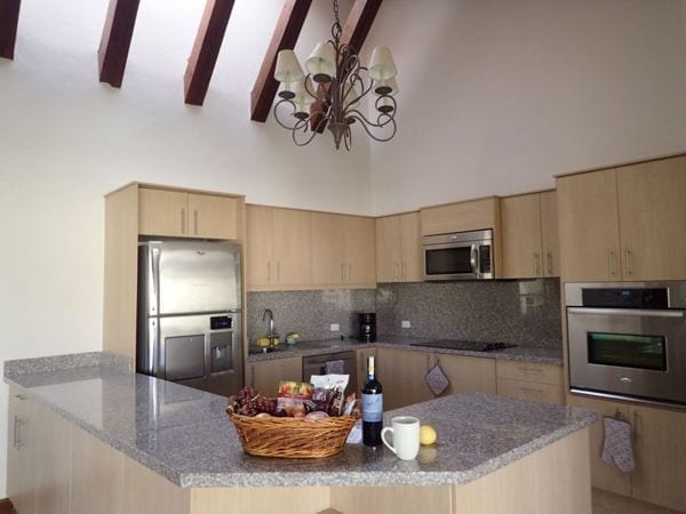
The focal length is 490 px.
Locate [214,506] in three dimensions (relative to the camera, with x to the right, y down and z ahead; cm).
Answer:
(-36, 70, 138)

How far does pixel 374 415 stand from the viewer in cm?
146

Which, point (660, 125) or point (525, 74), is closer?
point (660, 125)

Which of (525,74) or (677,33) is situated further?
(525,74)

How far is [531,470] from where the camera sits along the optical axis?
1580 mm

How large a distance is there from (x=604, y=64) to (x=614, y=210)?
1.35 m

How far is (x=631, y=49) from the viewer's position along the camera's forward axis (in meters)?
3.57

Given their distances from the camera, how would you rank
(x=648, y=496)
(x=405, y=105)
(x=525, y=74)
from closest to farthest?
1. (x=648, y=496)
2. (x=525, y=74)
3. (x=405, y=105)

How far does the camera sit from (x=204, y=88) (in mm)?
4105

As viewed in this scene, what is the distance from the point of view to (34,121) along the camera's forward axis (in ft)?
11.0

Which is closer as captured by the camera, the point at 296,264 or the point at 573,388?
the point at 573,388

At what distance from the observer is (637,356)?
299 centimetres

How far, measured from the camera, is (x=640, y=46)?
11.6ft

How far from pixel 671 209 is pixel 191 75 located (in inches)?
140

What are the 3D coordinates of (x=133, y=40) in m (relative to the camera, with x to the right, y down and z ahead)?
(-1.63, -1.69, 3.84)

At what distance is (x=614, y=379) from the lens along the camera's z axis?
306cm

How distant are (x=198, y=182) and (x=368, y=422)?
3179 mm

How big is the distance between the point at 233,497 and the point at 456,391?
285 centimetres

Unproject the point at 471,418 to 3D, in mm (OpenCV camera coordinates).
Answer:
(475, 597, 1821)

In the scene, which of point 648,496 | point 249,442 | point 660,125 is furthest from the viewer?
point 660,125

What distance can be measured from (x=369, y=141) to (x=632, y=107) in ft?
8.94

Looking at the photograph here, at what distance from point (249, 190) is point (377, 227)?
4.47 ft

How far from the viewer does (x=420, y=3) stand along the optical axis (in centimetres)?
506
